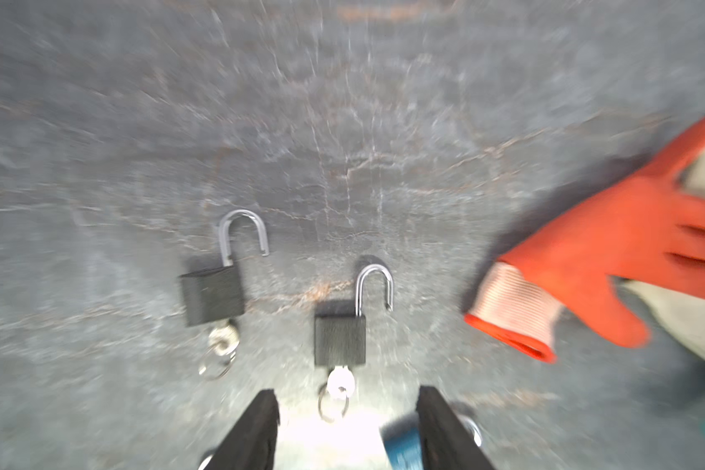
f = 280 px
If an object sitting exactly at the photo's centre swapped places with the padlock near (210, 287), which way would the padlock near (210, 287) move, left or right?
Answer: right
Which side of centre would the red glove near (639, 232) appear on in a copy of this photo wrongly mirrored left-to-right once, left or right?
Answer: left
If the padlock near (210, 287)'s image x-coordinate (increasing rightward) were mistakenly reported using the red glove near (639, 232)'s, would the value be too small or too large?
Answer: too large
